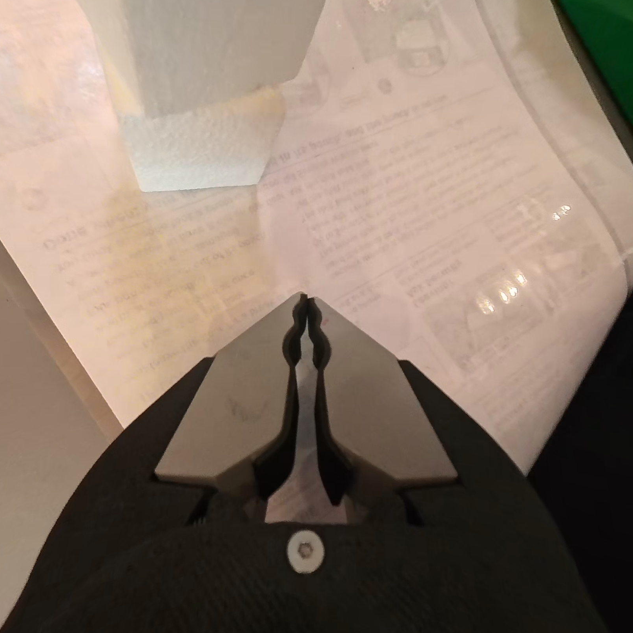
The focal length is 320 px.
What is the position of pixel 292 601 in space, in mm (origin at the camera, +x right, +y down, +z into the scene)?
(-4, 40, 43)

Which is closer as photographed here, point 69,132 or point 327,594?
point 327,594

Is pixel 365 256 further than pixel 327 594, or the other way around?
pixel 365 256

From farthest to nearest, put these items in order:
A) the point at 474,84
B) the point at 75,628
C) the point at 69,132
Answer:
the point at 474,84 → the point at 69,132 → the point at 75,628

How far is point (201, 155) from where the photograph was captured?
4.36 inches

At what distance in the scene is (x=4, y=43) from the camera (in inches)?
4.62

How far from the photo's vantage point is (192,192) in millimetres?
138

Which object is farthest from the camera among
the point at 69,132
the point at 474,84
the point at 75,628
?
the point at 474,84

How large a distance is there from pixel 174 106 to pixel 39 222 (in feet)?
0.256

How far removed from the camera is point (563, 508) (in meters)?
0.159

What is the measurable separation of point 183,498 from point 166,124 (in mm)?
97

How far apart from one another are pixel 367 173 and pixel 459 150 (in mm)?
65

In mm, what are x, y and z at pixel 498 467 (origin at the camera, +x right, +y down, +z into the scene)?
(38, 32, 66)

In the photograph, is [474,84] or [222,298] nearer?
[222,298]

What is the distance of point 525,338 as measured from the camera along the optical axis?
0.187 meters

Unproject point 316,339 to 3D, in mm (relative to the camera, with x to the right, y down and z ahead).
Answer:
(0, 9, 117)

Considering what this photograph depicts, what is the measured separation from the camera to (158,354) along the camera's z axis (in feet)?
0.421

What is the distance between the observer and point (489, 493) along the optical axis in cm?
6.1

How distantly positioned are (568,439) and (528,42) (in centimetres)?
25.2

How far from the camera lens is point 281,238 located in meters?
0.150

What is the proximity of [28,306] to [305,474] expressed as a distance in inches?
5.11

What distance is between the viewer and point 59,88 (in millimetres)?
123

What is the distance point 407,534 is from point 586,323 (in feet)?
0.727
